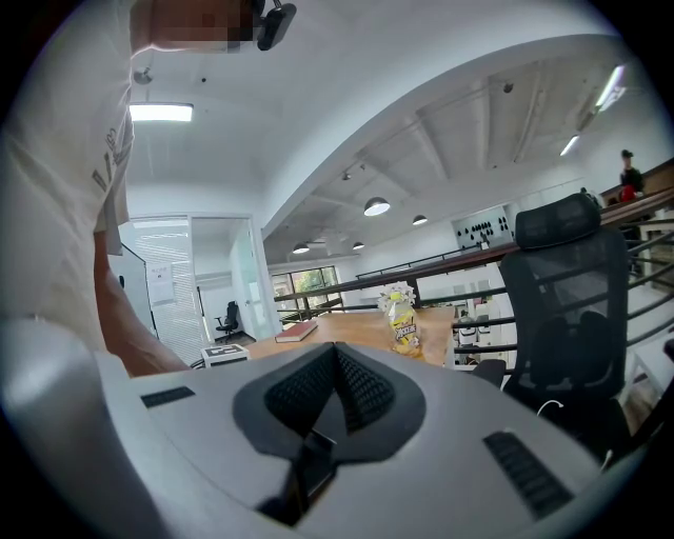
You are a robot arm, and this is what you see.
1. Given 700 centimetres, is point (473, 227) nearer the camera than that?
Yep.
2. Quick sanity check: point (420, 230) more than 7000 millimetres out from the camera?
Nope.
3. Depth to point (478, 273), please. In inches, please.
About 155.1 inches.
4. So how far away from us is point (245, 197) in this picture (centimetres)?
About 225.9 centimetres.
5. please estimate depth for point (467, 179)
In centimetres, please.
About 377.7 centimetres.
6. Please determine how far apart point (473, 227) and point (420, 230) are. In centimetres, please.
About 199.1 centimetres.
